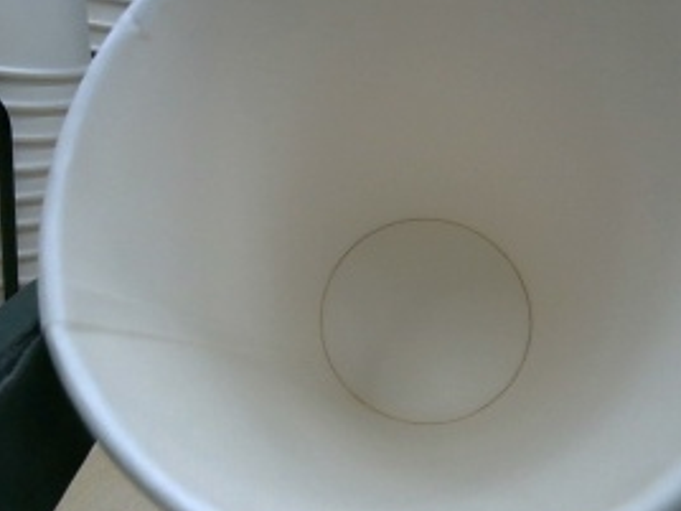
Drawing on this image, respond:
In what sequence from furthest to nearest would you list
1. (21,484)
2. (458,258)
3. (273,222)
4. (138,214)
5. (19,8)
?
(19,8) → (458,258) → (273,222) → (138,214) → (21,484)

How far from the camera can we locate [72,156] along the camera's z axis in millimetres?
80

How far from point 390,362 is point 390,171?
5.5cm

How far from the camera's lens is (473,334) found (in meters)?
0.15

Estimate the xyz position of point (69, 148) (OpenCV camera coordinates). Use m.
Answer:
(-0.040, -0.016, 0.080)

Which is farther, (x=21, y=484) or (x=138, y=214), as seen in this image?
(x=138, y=214)

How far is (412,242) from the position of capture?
6.11 inches

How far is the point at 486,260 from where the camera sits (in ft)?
0.48

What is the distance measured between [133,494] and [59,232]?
0.17 m

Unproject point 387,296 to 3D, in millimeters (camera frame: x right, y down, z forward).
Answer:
(13, 11, 158)

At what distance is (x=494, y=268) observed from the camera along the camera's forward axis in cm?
14.6

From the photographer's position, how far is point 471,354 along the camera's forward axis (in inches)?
5.91

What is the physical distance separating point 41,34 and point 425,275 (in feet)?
0.66

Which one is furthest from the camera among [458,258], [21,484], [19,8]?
[19,8]

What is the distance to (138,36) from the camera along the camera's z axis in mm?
84

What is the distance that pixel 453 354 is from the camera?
15.3 cm

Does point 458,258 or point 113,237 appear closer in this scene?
point 113,237

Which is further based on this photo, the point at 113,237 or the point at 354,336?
the point at 354,336

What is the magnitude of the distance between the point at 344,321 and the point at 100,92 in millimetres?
96

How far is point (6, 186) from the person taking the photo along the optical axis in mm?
237

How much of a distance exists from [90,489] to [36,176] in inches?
5.48

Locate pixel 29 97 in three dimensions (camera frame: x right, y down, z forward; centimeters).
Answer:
(-13.6, -6.9, 23.4)

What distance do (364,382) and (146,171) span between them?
94 mm
